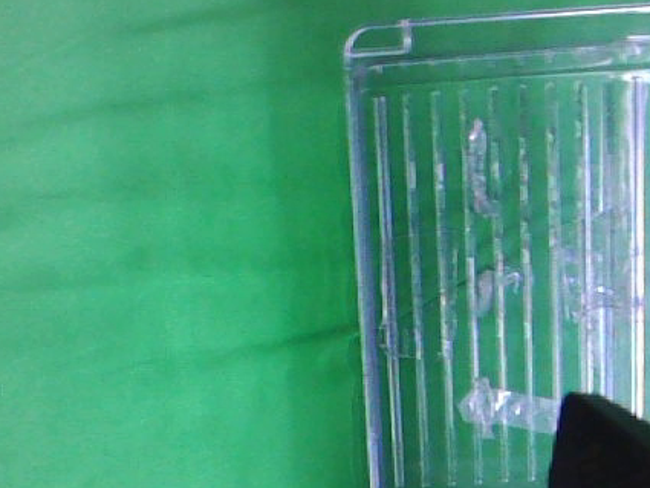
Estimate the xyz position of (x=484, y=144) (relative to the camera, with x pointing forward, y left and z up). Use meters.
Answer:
(0.306, -0.062, 0.039)

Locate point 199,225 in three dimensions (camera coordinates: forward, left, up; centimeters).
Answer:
(30.0, 5.0, 0.7)

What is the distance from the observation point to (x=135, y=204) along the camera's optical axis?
0.296m

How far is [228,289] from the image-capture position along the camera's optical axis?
0.305 meters

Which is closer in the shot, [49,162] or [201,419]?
[49,162]

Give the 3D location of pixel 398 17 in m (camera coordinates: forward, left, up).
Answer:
(0.296, -0.028, 0.087)

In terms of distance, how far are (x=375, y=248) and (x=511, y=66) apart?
8.7 centimetres

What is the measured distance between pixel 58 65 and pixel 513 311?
205mm

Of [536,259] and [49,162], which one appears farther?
[536,259]

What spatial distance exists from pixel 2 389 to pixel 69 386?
0.028 metres

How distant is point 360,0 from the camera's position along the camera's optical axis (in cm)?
29.4

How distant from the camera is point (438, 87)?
0.300 meters

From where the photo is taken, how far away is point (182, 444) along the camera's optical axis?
1.024 feet

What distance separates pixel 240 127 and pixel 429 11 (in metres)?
0.085

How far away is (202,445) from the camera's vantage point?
313 millimetres

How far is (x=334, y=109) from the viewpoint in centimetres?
29.9

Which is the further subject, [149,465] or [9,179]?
[149,465]

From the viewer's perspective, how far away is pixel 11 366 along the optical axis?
301 millimetres

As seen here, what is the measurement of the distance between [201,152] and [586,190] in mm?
154

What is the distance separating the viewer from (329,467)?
1.049 ft

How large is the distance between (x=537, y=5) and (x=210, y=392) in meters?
0.199
